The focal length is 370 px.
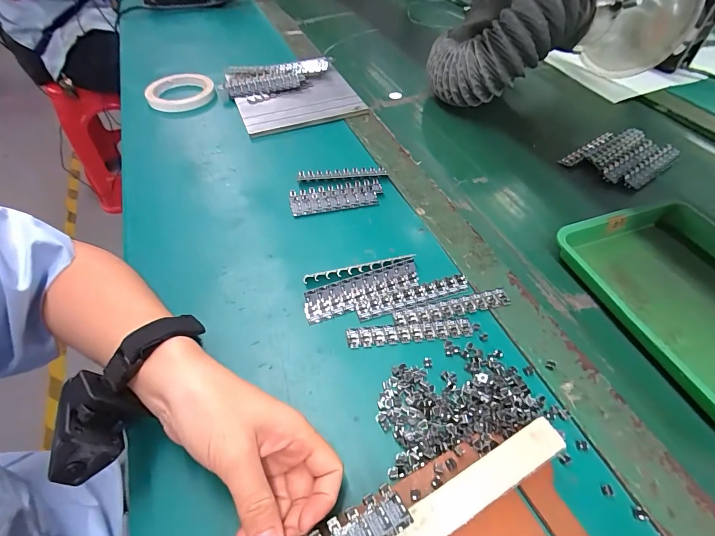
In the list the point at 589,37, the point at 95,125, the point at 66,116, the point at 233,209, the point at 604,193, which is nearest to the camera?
the point at 233,209

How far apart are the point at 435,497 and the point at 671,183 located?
0.479 metres

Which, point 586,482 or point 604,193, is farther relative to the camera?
point 604,193

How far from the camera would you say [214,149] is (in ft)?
1.599

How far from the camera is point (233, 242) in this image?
0.385m

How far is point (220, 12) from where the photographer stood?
0.827m

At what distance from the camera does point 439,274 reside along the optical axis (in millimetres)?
354

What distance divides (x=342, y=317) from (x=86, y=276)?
0.207 m

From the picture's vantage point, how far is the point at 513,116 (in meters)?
0.583

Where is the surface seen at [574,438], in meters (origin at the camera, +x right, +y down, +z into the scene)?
(0.155, 0.123, 0.263)

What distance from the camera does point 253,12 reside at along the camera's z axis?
2.692 feet

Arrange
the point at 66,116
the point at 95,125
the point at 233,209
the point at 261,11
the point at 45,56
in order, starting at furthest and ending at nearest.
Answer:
the point at 95,125 → the point at 66,116 → the point at 45,56 → the point at 261,11 → the point at 233,209

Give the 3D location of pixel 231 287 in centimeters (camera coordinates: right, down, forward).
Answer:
(-12.0, 1.9, 34.9)

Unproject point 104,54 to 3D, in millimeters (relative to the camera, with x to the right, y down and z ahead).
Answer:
(-741, -625, 1075)

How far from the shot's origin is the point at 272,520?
0.192 metres

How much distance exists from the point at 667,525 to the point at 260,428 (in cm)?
26.1

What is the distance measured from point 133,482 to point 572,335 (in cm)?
35.3

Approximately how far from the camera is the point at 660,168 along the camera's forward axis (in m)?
0.463

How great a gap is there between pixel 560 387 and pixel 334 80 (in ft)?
1.763

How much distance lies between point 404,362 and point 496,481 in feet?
0.347

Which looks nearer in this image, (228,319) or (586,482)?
(586,482)

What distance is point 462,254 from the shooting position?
37.3 cm

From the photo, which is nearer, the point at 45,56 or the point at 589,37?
the point at 589,37
